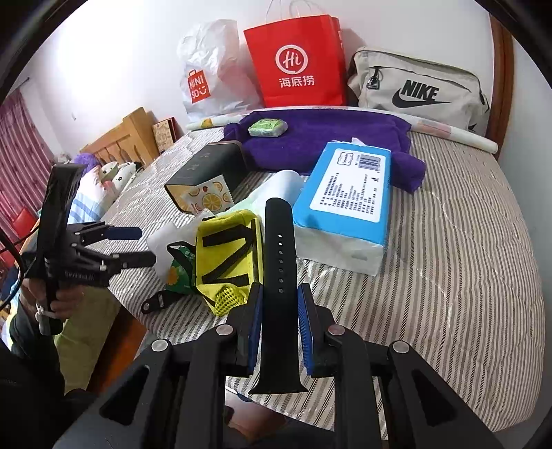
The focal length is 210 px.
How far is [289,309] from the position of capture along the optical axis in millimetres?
108

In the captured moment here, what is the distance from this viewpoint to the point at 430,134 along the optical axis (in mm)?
346

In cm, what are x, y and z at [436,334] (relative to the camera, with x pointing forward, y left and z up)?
(14.5, -14.7, -9.4)

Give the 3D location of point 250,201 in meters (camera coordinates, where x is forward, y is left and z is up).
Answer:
(0.248, 0.035, 0.039)

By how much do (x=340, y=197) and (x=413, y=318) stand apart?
0.449 feet

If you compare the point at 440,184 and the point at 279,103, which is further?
the point at 279,103

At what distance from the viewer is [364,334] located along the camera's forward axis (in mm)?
167

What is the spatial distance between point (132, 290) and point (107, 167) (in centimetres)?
133.6

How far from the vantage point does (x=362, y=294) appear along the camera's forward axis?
189mm

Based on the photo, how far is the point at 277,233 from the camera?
0.142 metres

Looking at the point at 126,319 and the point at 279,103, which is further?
the point at 126,319

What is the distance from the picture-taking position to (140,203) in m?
0.388

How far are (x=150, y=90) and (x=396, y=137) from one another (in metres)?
1.058

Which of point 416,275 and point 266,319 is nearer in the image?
point 266,319

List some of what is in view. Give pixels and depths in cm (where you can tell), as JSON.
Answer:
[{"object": "small green pack", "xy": [267, 127], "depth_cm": 40.9}, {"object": "white Miniso bag", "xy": [207, 76], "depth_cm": 43.8}, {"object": "striped mattress", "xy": [449, 242], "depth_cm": 19.8}, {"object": "blue tissue pack", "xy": [345, 204], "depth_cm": 18.5}, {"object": "purple towel", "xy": [328, 138]}, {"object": "yellow pouch", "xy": [228, 252], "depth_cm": 21.3}]

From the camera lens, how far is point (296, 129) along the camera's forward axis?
1.408 feet

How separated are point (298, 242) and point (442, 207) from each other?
0.717 ft

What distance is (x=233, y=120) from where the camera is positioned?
1.704 feet
